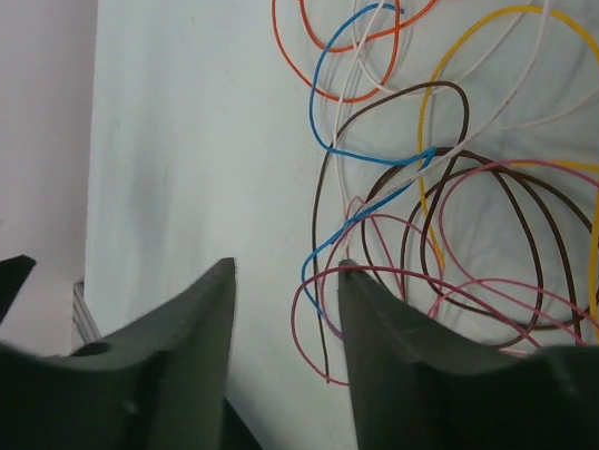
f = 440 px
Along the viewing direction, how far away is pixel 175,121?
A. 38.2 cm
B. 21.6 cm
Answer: A
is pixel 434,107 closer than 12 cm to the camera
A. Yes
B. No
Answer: B
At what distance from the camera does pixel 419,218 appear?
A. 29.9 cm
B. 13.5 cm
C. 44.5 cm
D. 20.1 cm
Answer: D
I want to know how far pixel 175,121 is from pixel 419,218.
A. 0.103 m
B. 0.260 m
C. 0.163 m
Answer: B
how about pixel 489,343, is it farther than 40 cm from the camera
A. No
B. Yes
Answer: A
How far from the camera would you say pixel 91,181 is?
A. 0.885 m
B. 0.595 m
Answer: B
